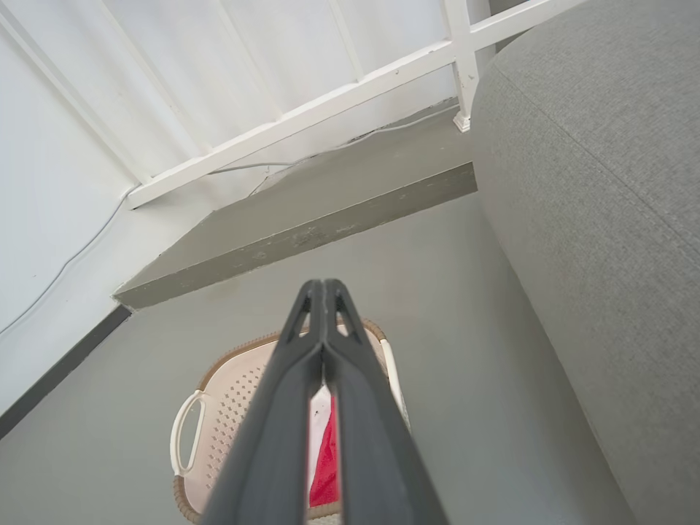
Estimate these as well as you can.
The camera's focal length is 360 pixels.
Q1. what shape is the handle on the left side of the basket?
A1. a rounded oval loop

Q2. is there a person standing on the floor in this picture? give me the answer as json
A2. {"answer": "no"}

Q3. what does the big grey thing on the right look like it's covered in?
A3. it seems to be covered in a woven grey fabric.

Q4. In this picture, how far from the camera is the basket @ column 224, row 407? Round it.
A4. ~50 cm

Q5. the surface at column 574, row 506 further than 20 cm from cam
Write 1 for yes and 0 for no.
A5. 1

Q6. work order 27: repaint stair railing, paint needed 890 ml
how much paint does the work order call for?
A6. 890 ml

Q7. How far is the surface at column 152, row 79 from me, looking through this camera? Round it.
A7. ~71 cm

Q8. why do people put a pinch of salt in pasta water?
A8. it seasons the pasta as it cooks so it tastes less bland.

